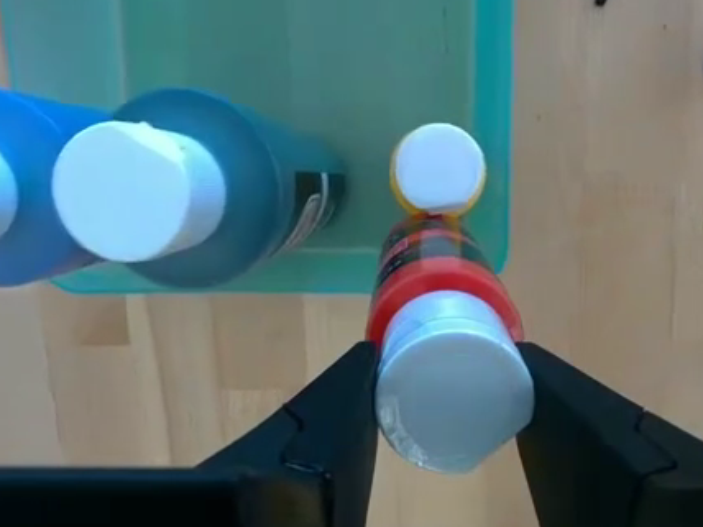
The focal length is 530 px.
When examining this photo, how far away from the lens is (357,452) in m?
0.076

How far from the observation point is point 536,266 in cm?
25.9

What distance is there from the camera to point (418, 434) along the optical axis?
0.088m

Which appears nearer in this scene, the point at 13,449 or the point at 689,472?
the point at 689,472

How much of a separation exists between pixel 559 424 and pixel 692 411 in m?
0.242

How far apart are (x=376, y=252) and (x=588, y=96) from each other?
0.412 feet

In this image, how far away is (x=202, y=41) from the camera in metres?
0.260

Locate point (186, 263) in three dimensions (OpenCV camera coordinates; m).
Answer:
(-0.039, 0.000, 0.130)

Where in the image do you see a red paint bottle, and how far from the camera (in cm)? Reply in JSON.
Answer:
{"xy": [442, 293], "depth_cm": 10.3}

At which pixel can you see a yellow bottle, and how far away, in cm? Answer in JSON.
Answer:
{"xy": [437, 166], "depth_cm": 16.1}

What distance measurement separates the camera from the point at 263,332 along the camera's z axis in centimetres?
27.9

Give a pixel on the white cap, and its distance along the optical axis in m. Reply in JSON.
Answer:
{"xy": [450, 403], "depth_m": 0.086}

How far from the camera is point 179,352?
11.25 inches

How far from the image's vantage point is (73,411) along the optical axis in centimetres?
29.7

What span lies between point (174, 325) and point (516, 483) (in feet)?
0.655

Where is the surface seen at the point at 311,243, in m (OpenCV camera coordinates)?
(-0.020, -0.010, 0.269)

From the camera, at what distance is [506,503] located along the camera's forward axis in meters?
0.279

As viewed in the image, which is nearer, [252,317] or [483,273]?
[483,273]

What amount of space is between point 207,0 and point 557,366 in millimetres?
243
